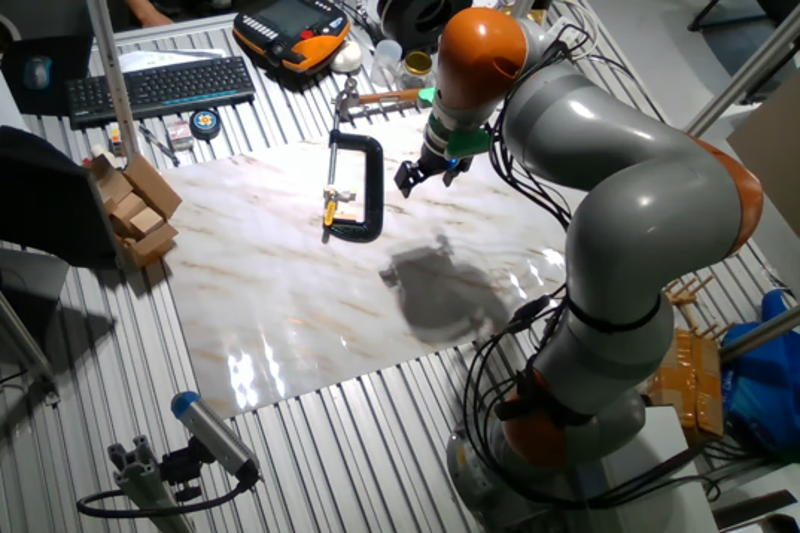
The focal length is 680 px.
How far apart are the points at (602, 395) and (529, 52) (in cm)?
49.5
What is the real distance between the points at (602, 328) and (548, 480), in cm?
30.2
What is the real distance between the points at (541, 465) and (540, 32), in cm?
63.2
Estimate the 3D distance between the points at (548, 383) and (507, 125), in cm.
35.2
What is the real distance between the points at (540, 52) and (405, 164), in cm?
31.8
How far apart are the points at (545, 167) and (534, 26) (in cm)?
27.9
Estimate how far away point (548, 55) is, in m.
0.986
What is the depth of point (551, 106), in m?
0.837
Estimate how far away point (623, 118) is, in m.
0.809
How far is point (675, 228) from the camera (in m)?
0.692
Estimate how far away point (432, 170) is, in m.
1.248
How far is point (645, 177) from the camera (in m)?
0.720
